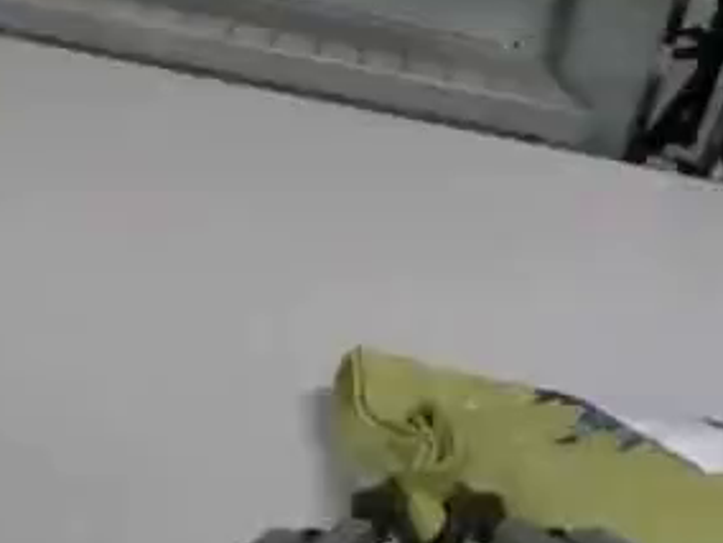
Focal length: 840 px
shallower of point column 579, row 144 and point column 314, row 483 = point column 314, row 483
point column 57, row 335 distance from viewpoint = 282 mm
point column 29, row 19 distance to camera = 1027 mm
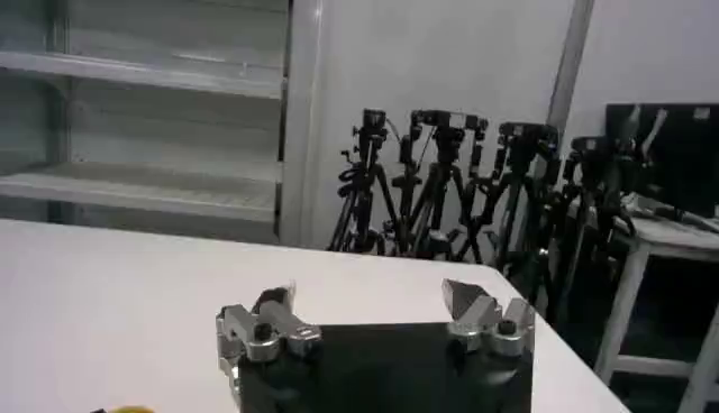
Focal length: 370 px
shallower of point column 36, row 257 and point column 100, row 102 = point column 36, row 257
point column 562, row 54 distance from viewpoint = 1589 mm
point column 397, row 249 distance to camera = 1294 mm
